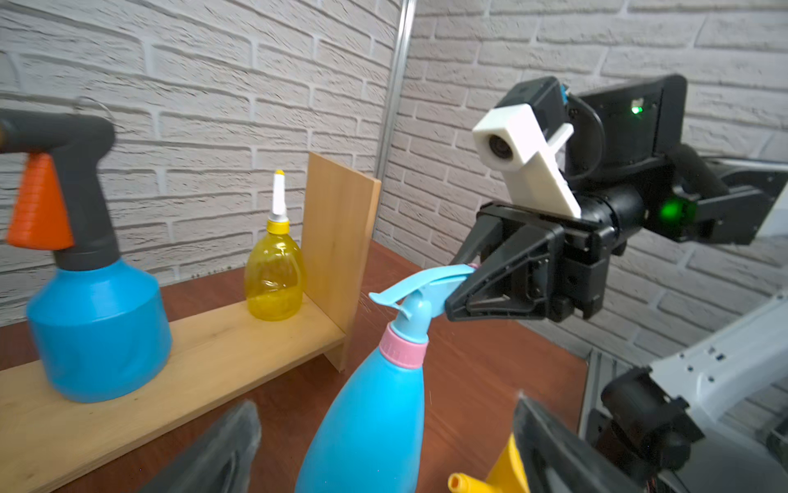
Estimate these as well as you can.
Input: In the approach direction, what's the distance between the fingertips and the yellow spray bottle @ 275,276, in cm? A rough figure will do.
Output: 27 cm
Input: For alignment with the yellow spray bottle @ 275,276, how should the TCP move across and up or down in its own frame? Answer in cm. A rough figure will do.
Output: 16 cm to the left, 11 cm down
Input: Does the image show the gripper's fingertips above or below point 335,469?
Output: Above
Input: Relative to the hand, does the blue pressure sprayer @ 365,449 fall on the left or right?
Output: Left
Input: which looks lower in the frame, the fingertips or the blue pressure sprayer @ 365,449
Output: The blue pressure sprayer @ 365,449
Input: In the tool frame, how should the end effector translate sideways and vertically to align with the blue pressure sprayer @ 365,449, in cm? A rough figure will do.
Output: 1 cm to the left, 9 cm down
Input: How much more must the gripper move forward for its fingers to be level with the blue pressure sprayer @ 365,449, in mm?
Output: 39 mm
